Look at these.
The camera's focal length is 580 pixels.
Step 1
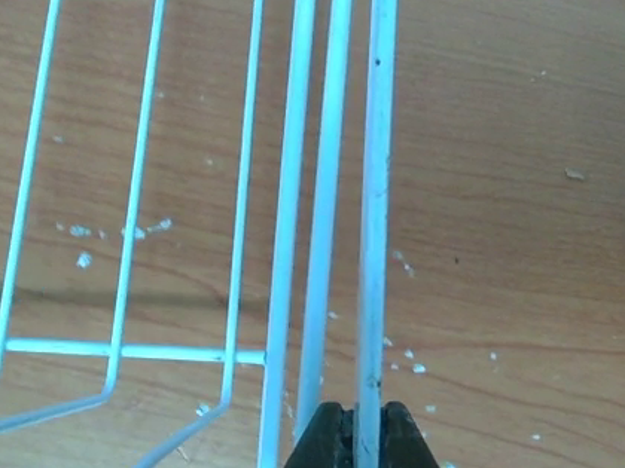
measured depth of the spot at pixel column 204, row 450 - 17.9 centimetres
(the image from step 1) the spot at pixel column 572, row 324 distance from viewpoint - 18.3 centimetres
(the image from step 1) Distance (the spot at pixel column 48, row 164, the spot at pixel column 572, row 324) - 17.3 centimetres
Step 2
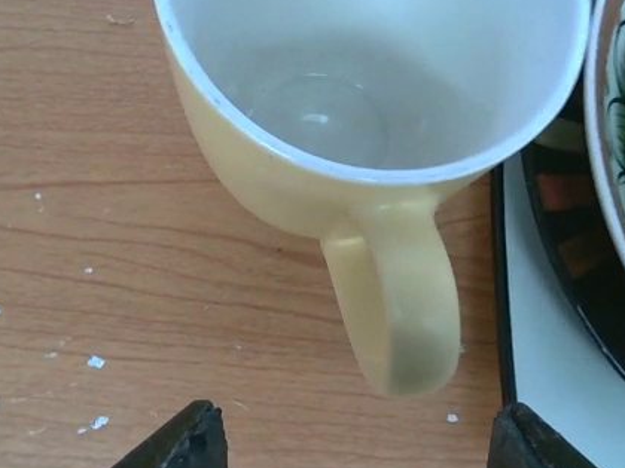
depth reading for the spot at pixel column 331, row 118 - 19.5 centimetres
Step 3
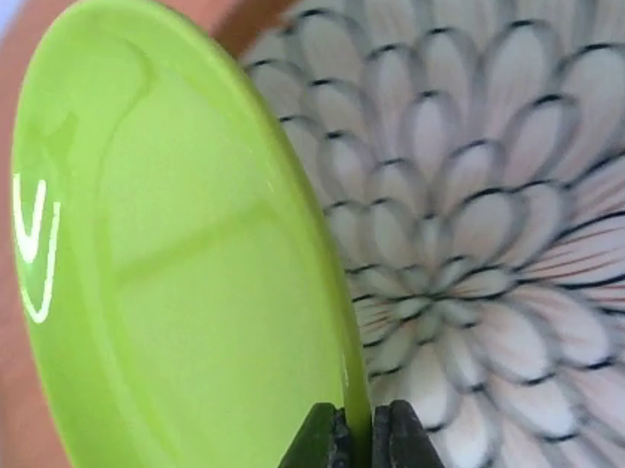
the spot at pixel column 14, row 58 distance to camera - 41.5 centimetres
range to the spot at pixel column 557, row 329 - 13.7 centimetres
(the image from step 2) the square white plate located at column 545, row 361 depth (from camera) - 17.7 centimetres
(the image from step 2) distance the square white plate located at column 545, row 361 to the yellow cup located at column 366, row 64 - 11.0 centimetres
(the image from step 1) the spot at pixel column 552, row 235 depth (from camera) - 18.6 centimetres
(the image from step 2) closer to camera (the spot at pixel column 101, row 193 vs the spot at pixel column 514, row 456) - the spot at pixel column 514, row 456
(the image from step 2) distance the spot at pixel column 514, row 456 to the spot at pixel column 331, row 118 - 13.6 centimetres
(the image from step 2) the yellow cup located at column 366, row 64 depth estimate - 18.6 centimetres
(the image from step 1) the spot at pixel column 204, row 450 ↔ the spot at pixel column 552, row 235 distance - 12.9 centimetres
